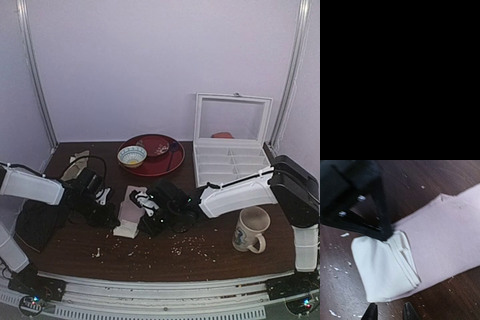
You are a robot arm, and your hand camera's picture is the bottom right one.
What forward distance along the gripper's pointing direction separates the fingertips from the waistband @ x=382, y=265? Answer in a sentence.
Looking down the gripper's axis, the fingertips are behind the waistband @ x=382, y=265 by 61 mm.
